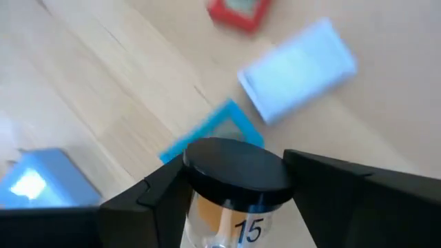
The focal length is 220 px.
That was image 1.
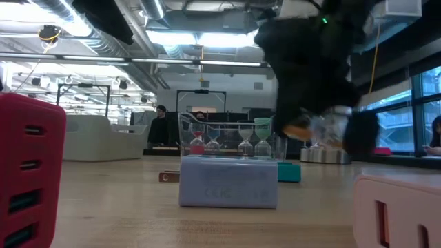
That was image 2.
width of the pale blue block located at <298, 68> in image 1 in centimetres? 3.7 centimetres
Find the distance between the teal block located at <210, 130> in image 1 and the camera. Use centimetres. 14.7 centimetres
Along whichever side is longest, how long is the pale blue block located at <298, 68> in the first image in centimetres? 6.3 centimetres
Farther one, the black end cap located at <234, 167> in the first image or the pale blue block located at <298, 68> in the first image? the pale blue block
